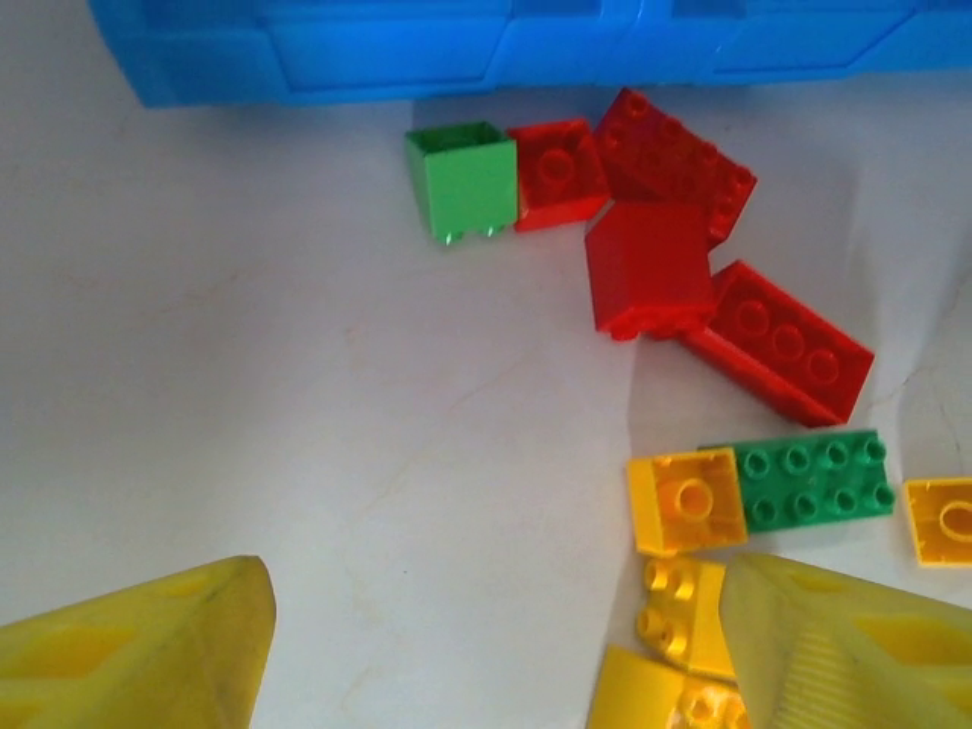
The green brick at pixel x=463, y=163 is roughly 3.5 cm across.
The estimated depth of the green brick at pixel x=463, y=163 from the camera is 19.4 cm.
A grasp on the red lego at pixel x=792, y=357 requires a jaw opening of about 3.6 cm.
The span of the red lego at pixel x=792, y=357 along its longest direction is 6.2 cm.
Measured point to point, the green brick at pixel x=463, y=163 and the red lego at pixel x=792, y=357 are 13.4 cm apart.
